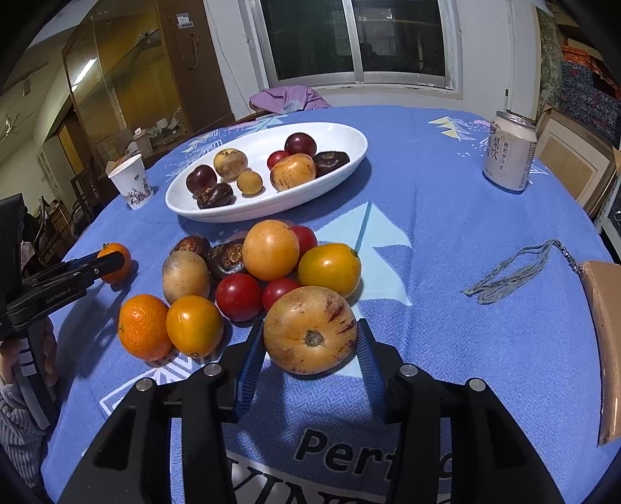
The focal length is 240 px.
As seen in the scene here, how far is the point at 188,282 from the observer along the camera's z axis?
144 mm

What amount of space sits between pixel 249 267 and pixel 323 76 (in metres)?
1.495

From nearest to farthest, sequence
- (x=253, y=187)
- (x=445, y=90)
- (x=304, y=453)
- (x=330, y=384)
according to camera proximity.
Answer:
(x=304, y=453), (x=330, y=384), (x=253, y=187), (x=445, y=90)

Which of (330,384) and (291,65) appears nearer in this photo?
(330,384)

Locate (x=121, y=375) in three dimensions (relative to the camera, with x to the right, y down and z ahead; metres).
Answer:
(-0.152, 0.089, 0.130)

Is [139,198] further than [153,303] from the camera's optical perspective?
Yes

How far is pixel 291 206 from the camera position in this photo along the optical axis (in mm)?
202

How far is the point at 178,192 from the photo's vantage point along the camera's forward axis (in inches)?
10.30

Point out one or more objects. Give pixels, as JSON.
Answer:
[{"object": "pale drink can", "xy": [508, 152]}]

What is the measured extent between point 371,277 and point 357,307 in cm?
2.6

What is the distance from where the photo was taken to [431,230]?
18.3 centimetres

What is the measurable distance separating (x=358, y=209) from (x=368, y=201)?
0.016m

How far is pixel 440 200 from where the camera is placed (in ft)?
0.687

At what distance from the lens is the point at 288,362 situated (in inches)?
4.26

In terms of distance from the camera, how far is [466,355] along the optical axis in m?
0.110

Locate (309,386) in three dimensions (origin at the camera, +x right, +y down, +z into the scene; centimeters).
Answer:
(-0.2, 6.6, 11.8)

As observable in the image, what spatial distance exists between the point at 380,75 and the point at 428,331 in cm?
146.2

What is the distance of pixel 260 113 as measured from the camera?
3.320 ft
